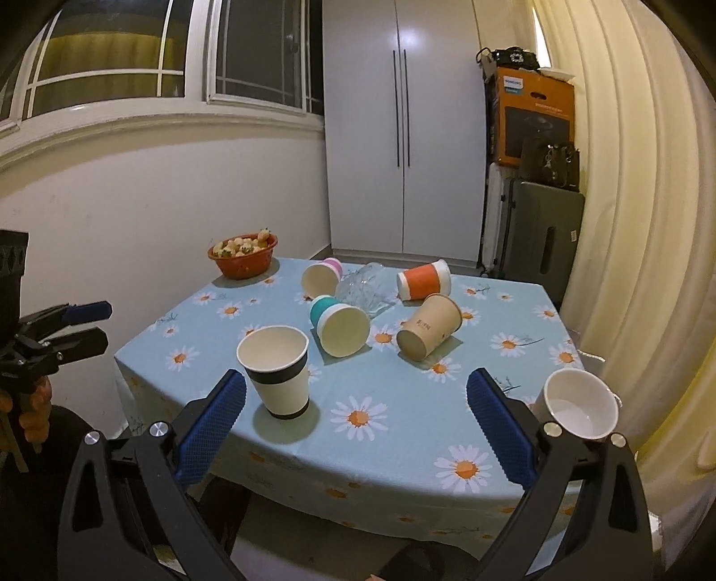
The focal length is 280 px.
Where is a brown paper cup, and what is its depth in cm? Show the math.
Location: (438, 317)
Edges: (414, 313), (443, 341)
Size in the image = √((443 - 414)² + (341 - 313)²) = 40 px
Real size ≈ 5.7 cm
Distance from the camera = focal length · real size / size in the image = 280 · 5.7 / 40 = 39.9 cm
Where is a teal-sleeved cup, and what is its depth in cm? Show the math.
Location: (341, 325)
Edges: (326, 351), (346, 304)
Size in the image = √((346 - 326)² + (351 - 304)²) = 51 px
Real size ≈ 7.1 cm
Distance from the camera = focal length · real size / size in the image = 280 · 7.1 / 51 = 39.0 cm
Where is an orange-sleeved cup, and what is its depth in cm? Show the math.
Location: (419, 283)
Edges: (397, 284), (450, 276)
Size in the image = √((450 - 397)² + (284 - 276)²) = 54 px
Real size ≈ 10.0 cm
Distance from the camera = focal length · real size / size in the image = 280 · 10.0 / 54 = 51.9 cm
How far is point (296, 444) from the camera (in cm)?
25.9
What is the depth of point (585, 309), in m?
0.921
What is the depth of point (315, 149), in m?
1.563
